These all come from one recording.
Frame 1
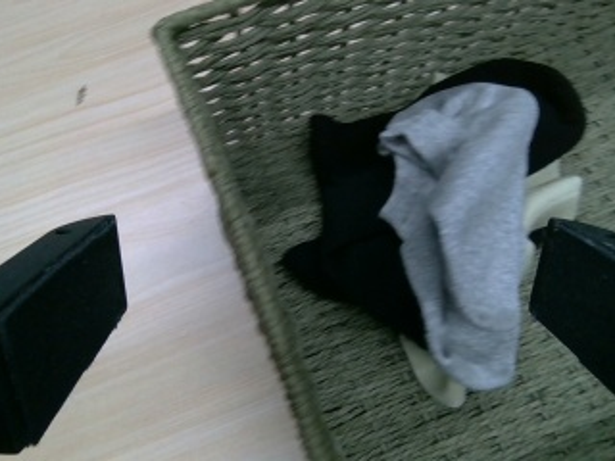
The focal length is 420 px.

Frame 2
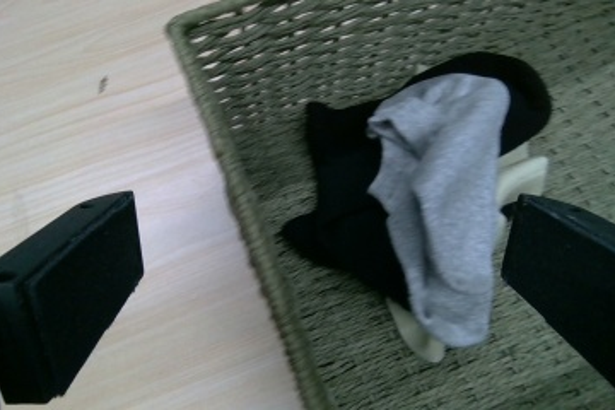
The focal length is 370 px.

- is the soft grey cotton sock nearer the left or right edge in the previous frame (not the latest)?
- Right
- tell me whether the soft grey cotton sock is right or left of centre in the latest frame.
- Right
